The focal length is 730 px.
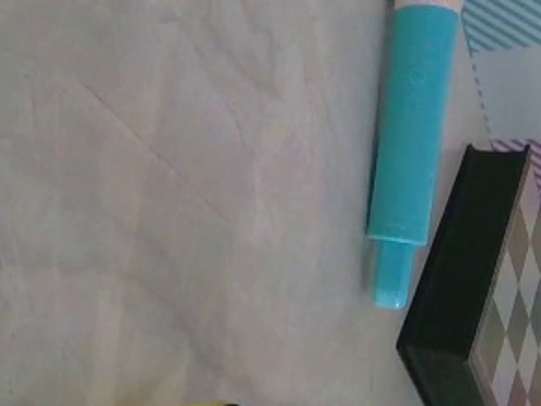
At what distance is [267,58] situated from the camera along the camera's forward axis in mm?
331

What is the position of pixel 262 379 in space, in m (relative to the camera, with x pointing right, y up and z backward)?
(-0.005, -0.080, -0.340)

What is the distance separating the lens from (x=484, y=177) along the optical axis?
0.538 meters

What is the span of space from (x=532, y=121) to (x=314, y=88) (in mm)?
315

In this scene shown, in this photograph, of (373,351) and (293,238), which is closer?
(293,238)

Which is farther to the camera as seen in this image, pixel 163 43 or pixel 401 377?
pixel 401 377

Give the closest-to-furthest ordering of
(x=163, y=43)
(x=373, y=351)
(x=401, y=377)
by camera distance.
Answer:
(x=163, y=43) → (x=373, y=351) → (x=401, y=377)

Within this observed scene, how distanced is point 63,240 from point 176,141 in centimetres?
6.6

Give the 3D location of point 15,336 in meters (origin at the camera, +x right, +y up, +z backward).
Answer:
(-0.079, -0.041, -0.218)

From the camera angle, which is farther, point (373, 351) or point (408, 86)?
point (373, 351)

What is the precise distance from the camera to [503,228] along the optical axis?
50.5 cm

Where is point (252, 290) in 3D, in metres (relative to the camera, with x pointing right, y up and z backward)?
(-0.009, -0.038, -0.329)

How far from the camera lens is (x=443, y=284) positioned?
0.486 metres

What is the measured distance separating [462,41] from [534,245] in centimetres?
15.8

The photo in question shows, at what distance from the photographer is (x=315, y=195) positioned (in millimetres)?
374

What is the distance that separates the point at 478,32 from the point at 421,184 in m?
0.224

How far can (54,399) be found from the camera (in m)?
0.233

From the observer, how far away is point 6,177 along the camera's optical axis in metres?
0.212

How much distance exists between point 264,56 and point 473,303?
0.752 feet

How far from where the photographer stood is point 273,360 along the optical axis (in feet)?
1.140

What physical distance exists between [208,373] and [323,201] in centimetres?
11.6

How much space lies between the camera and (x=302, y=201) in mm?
363

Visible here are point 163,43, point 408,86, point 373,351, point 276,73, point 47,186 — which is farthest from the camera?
point 373,351
